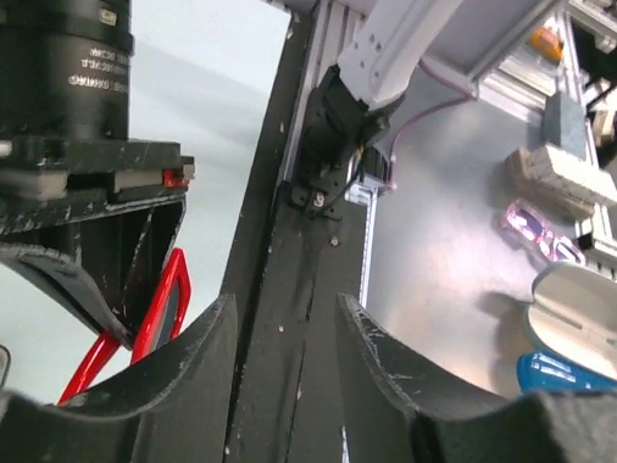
Taking depth into account, the spot at x=462, y=32 and the spot at x=205, y=341 are 813 mm apart.
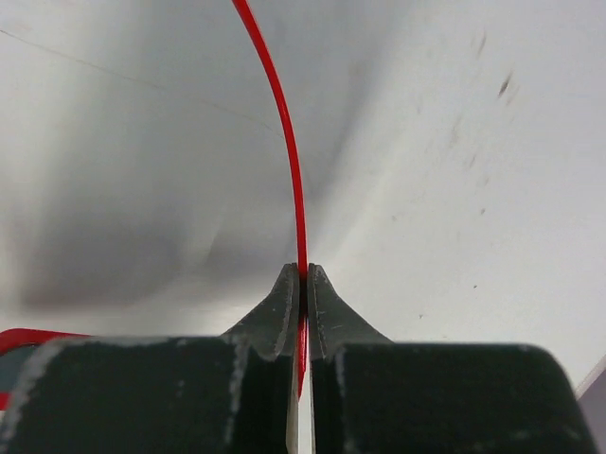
Taking depth into account, the spot at x=407, y=106 and the spot at x=228, y=28 are 84 mm apart.
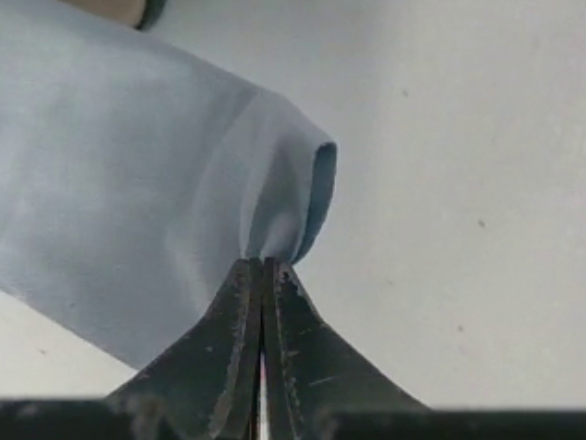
Taking depth into account, the spot at x=178, y=97 and the spot at x=296, y=330 are 53 mm apart.
